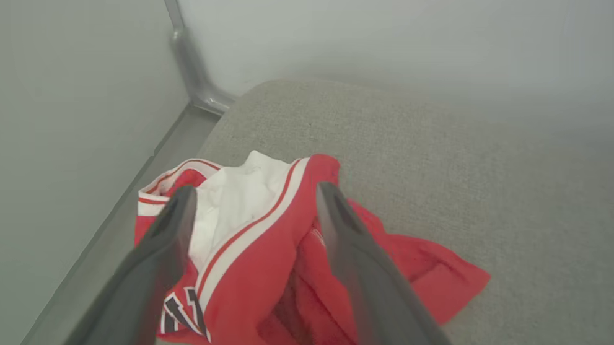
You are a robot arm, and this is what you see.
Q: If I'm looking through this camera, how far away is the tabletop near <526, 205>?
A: ~0.284 m
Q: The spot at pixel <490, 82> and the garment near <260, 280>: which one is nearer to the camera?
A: the garment near <260, 280>
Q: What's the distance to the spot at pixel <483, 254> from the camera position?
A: ~0.254 m
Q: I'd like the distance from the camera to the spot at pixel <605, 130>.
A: ~0.452 m
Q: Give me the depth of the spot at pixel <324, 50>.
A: ~0.525 m
